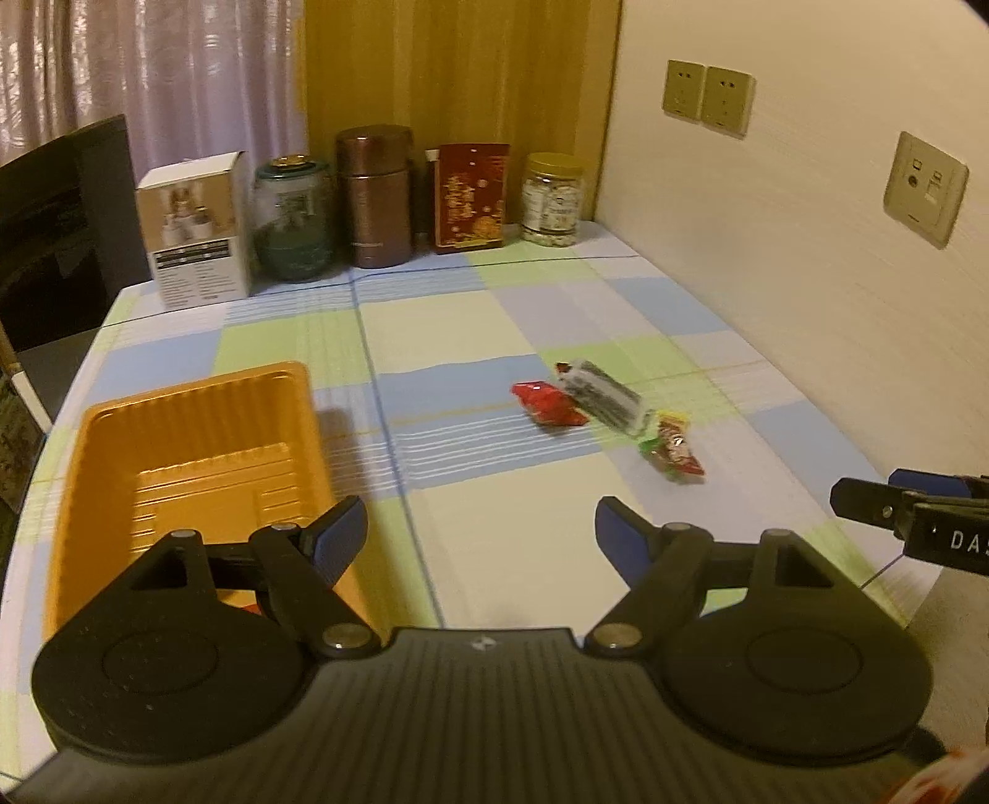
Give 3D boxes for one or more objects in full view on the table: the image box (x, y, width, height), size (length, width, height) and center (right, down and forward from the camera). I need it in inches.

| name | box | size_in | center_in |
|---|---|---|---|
| red wrapped candy | [639, 411, 66, 69] | [3.2, 2.1, 1.3] | [6.0, 1.4, 14.9] |
| red wrapped candy | [511, 381, 78, 45] | [2.7, 1.0, 1.6] | [1.9, 0.3, 15.5] |

